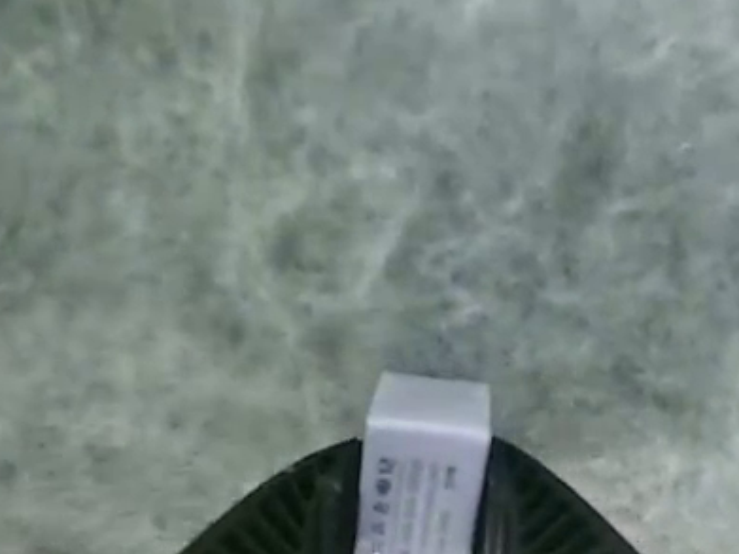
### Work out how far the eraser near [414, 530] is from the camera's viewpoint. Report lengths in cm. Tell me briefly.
The estimated depth of the eraser near [414, 530] from the camera is 11.5cm.

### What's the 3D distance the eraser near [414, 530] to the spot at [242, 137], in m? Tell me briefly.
Going straight from the eraser near [414, 530] to the spot at [242, 137] covers 0.058m.

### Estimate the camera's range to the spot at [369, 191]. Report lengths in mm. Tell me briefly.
The spot at [369, 191] has a depth from the camera of 117mm.

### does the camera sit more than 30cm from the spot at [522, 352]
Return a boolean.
false

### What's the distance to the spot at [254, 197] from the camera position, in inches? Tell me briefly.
The depth of the spot at [254, 197] is 4.7in.

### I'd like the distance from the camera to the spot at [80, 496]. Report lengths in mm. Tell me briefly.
Relative to the camera, the spot at [80, 496] sits at a depth of 138mm.

